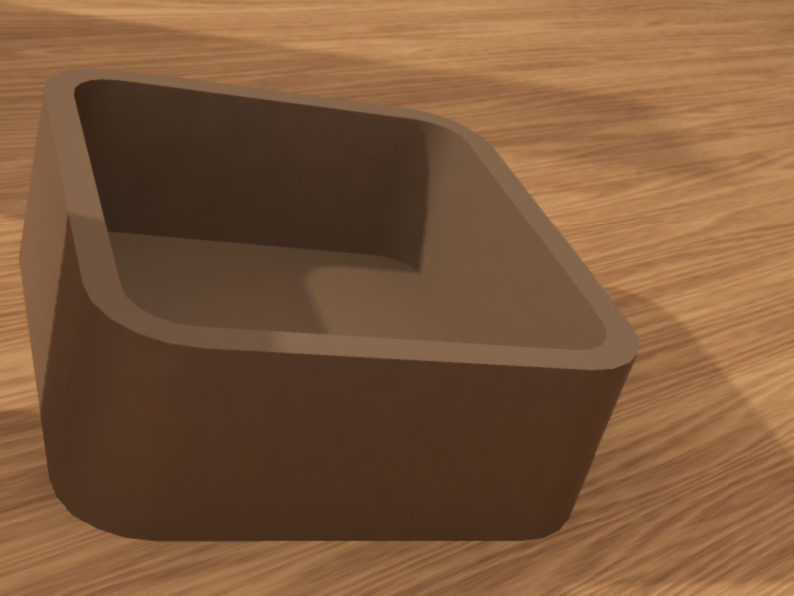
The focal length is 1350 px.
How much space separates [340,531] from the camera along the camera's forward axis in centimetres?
28.3

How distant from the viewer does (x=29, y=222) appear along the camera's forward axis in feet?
1.090

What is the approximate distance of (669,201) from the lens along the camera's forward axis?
502 millimetres

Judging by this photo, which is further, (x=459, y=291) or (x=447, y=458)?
(x=459, y=291)

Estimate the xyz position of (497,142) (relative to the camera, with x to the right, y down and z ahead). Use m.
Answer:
(0.038, -0.058, 0.507)

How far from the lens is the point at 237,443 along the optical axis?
262 mm

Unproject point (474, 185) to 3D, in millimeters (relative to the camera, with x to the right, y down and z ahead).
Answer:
(21, -30, 364)

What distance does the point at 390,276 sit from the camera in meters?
0.386

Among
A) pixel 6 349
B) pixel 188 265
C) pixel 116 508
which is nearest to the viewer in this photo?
pixel 116 508

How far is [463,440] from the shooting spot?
0.915ft

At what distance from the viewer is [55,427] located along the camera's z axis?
0.898ft

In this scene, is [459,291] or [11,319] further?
[459,291]

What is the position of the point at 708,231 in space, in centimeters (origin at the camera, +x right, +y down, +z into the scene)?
(11.2, -2.4, 48.6)

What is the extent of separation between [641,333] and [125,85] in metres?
0.167

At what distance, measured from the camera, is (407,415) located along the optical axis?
271mm

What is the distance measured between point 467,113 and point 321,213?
6.26 inches

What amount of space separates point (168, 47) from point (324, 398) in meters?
0.273

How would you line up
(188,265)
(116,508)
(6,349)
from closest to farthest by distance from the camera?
(116,508), (6,349), (188,265)

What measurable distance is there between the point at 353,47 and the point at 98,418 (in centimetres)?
32.6

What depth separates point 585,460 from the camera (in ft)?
0.975

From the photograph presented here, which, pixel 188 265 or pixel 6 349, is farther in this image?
pixel 188 265

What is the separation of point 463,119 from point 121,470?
0.287 m

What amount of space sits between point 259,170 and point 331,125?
0.076ft
